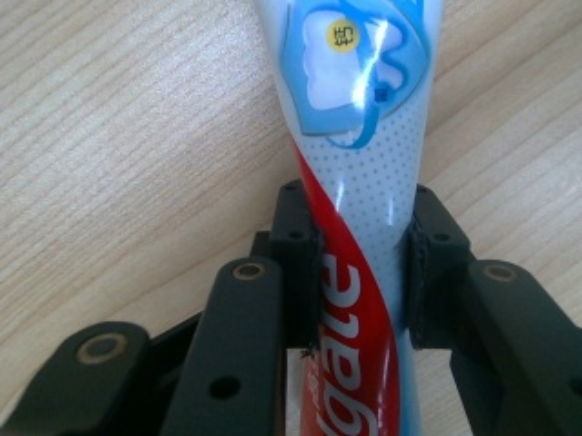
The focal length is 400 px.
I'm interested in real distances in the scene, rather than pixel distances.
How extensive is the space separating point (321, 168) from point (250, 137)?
41 mm

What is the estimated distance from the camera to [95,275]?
4.82 inches

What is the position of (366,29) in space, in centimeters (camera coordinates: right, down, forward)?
(1.4, -3.3, 6.9)

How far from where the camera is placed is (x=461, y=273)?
0.250ft

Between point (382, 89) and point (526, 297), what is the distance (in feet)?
0.148

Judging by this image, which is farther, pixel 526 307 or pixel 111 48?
pixel 111 48

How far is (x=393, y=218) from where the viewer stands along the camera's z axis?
80 mm

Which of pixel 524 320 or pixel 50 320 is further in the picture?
pixel 50 320

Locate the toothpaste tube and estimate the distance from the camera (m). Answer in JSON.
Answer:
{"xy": [361, 182], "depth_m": 0.076}

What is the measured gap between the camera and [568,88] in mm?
107

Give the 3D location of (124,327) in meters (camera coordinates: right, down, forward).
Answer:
(-0.026, 0.018, 0.066)

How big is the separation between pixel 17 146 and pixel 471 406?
12.7 cm

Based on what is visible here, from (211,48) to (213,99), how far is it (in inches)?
0.51

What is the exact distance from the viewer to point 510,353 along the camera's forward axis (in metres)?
0.054

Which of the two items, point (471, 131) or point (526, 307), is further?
point (471, 131)

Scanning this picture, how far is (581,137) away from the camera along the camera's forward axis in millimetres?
111

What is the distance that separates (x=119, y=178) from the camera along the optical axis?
11.5cm

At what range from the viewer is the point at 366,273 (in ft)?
0.262
